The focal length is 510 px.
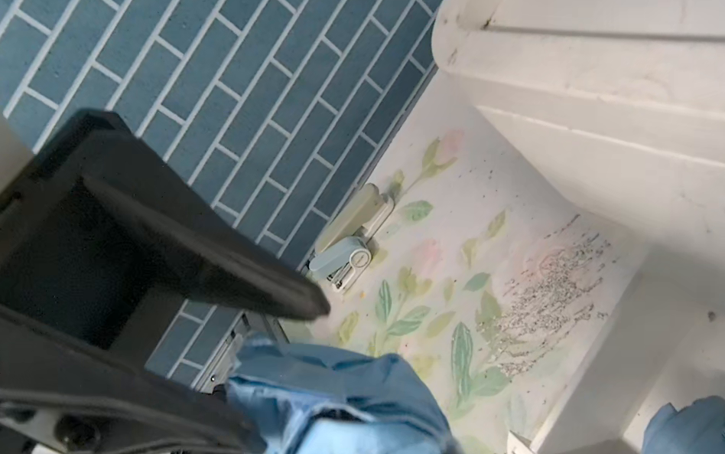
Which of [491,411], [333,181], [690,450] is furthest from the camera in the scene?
[333,181]

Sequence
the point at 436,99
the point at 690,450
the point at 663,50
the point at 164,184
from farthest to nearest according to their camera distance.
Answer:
the point at 436,99 → the point at 690,450 → the point at 164,184 → the point at 663,50

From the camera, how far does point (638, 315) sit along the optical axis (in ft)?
0.95

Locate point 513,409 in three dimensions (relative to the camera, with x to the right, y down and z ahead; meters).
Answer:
(0.114, 0.128, 0.395)

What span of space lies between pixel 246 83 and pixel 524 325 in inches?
17.65

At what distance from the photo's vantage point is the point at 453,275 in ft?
1.63

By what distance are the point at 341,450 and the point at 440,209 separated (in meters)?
0.47

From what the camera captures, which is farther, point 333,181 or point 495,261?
point 333,181

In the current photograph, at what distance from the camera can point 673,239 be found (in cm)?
19.2

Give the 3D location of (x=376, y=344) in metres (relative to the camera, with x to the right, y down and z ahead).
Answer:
(0.015, 0.112, 0.535)

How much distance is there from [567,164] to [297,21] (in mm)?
549

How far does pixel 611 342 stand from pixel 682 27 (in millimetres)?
198

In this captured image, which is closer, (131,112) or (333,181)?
(131,112)

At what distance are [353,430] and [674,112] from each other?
0.10 meters

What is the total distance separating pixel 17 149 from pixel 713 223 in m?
0.20

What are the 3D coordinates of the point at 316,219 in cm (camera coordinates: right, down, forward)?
(-6.8, -1.1, 77.5)

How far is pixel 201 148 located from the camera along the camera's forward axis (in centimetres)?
67.0

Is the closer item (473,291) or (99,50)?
(473,291)

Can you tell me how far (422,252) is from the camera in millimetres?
545

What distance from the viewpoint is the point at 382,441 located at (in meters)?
0.10

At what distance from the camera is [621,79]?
12.8cm

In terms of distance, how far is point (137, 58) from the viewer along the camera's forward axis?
0.60 m

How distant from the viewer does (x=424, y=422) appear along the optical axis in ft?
0.33
